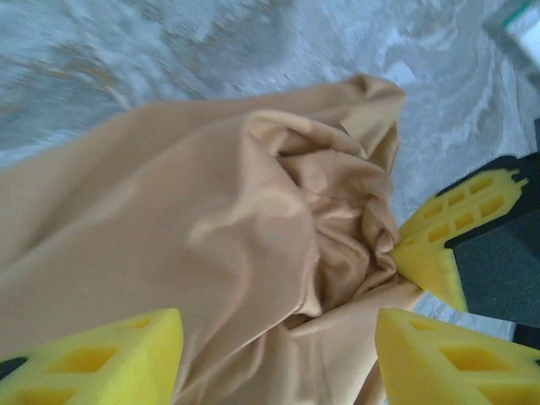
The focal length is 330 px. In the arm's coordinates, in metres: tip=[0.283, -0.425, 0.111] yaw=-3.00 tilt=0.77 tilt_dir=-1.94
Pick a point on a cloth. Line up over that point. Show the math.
Cloth: at (234, 213)
Where the gripper would land: (234, 312)
Error right in the picture: about 0.000 m
Error up in the picture: about 0.039 m
Picture right, in the arm's axes = (cos(yaw), sin(yaw)) = (cos(-3.00), sin(-3.00)) = (-0.990, -0.141)
Picture up, in the arm's axes = (-sin(yaw), cos(yaw)) = (0.141, -0.990)
Move = error right * picture right + error up * picture up = 0.000 * (-0.990, -0.141) + 0.039 * (0.141, -0.990) = (0.005, -0.039) m
Target = tip + move = (0.283, -0.425) + (0.005, -0.039) = (0.288, -0.464) m
Length of the move = sqrt(0.005^2 + (-0.039)^2) = 0.039 m
Already lined up (within 0.02 m)? 0.039 >= 0.02, so no
